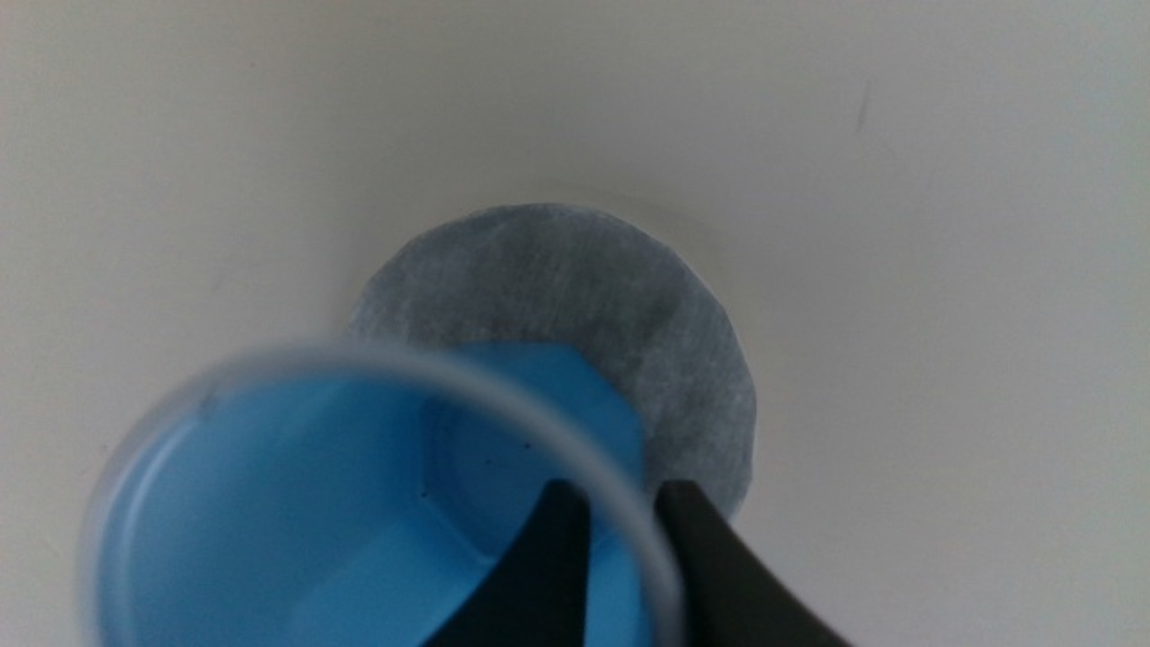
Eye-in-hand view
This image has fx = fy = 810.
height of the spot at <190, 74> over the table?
Its height is 0 mm.
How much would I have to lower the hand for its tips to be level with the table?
The drop is 44 mm.
